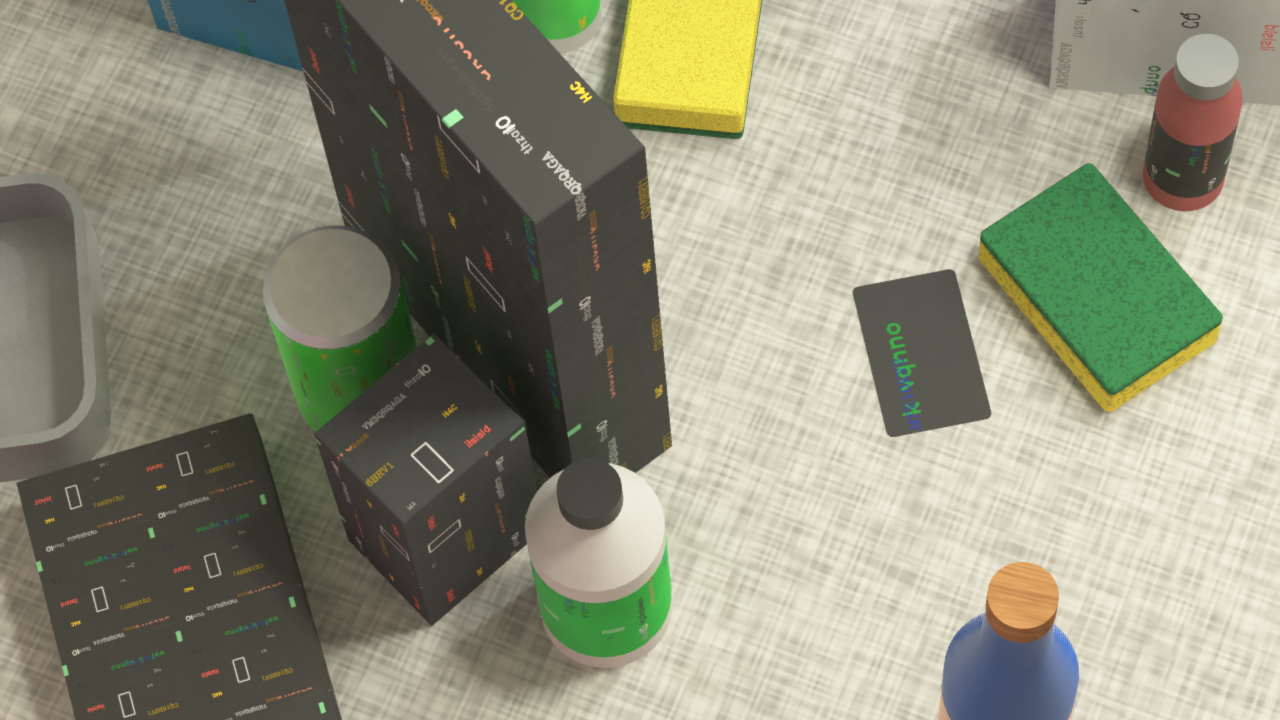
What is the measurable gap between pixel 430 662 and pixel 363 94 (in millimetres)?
301

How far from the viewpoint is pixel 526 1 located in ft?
5.829

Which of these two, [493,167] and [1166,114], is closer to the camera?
[493,167]

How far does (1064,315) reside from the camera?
1.709 m

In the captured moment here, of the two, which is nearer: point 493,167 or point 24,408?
point 493,167

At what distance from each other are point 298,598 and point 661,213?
0.287 metres

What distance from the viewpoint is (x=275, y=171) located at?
5.892 ft

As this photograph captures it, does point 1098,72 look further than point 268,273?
Yes

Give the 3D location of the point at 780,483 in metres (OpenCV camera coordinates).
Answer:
(0.070, 0.062, 1.707)

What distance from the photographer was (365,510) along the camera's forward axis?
1.612 meters

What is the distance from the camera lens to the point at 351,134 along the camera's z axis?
5.286 ft

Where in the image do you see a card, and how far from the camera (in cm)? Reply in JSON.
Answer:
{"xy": [921, 353], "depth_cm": 173.3}

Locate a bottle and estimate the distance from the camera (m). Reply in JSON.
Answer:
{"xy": [1012, 654], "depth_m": 1.452}

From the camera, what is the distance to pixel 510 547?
1685 mm

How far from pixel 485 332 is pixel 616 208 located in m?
0.187

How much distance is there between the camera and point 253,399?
174.0cm

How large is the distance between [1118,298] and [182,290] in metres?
0.480

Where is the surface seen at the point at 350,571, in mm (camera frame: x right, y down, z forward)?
(-144, 105, 1697)

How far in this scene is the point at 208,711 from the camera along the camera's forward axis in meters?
1.632
